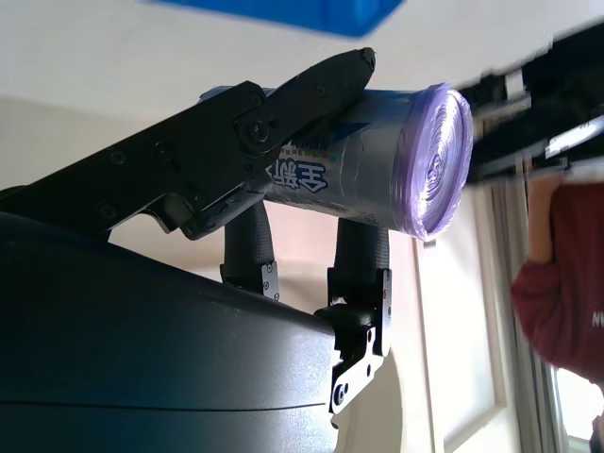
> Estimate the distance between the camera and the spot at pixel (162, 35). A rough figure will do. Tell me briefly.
Roughly 35 centimeters from the viewpoint.
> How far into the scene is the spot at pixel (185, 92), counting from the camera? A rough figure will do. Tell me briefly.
Depth: 46 centimeters.
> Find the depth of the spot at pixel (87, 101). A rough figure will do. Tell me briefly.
46 centimeters, roughly.
